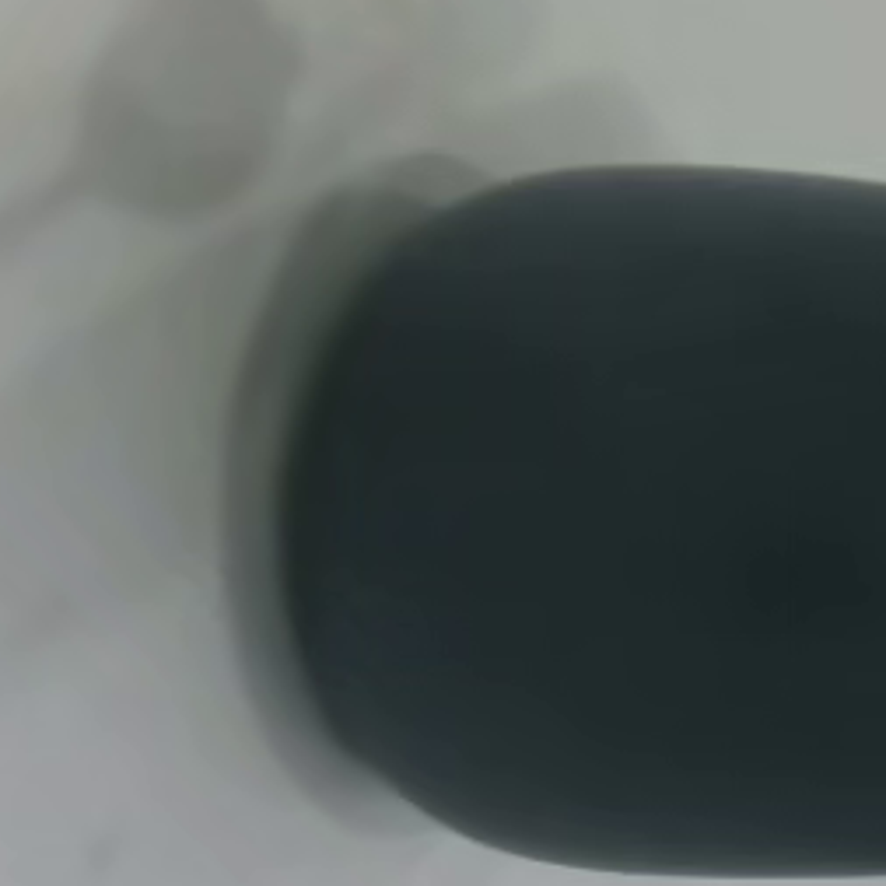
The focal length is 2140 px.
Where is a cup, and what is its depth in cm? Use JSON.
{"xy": [705, 492], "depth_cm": 24.5}
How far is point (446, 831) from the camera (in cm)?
31.6
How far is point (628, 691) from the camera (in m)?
0.255
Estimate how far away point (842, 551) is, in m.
0.241
